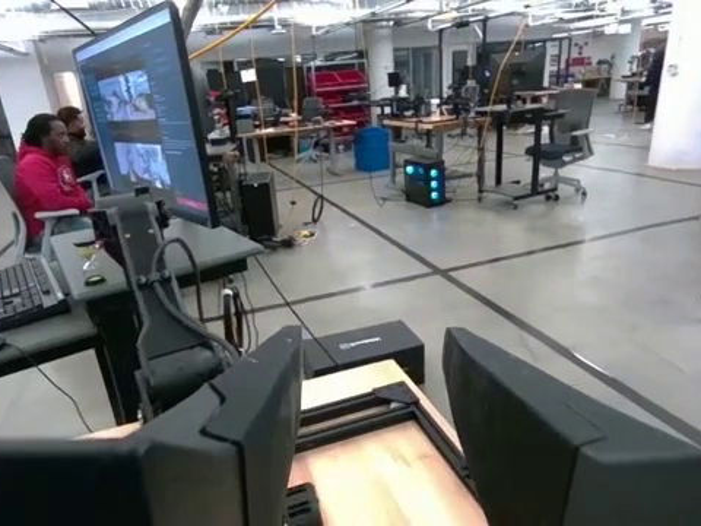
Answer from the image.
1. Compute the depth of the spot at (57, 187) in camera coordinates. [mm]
2881 millimeters
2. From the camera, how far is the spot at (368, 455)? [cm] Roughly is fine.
72 centimeters
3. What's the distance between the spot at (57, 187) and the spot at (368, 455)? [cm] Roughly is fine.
296 centimeters
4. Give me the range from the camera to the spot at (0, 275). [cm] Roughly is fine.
126 centimeters
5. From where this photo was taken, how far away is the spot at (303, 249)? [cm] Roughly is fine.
425 centimeters
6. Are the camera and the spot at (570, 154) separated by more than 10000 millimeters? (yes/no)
no
